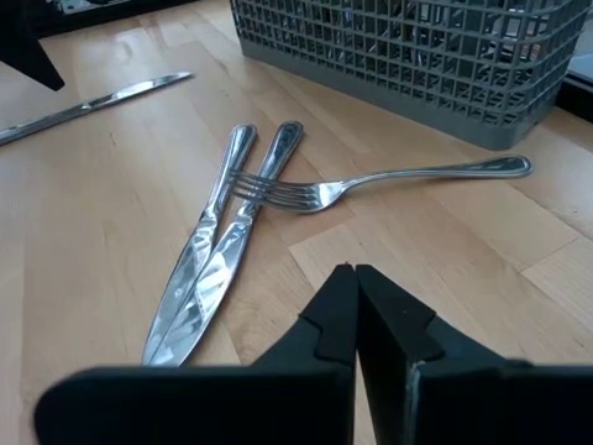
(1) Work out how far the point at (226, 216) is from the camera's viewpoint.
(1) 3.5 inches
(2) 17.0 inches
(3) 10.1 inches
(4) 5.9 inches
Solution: 3
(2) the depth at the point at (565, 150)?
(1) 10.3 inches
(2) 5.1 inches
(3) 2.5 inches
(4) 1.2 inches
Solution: 1
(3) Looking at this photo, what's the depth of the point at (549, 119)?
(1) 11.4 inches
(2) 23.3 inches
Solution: 1
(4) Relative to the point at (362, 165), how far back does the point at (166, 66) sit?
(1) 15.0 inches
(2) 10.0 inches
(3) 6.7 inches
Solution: 3
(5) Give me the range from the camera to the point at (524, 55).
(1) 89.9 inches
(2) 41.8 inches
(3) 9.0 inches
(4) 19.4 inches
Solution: 3
